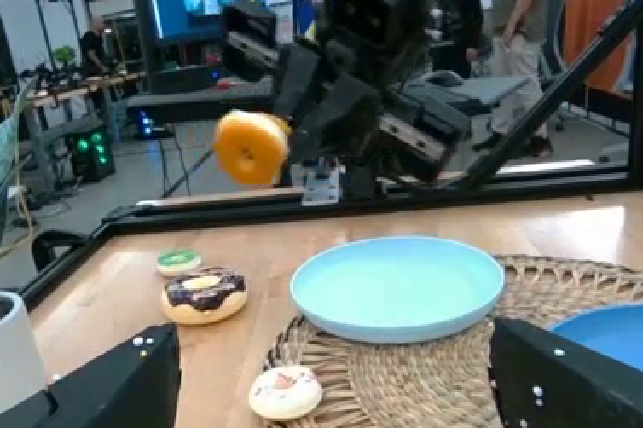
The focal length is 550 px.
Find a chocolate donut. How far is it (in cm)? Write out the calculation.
Pixel: (203, 294)
Endpoints: (160, 300), (247, 292)
Span in pixels = √((247 - 160)² + (300 - 292)²) = 87 px
True span ≈ 8.1 cm
Distance from the camera = focal length · true span / span in pixels = 550 · 8.1 / 87 = 51.2 cm
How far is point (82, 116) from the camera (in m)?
4.423
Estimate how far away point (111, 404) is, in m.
0.073
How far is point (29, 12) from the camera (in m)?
4.644
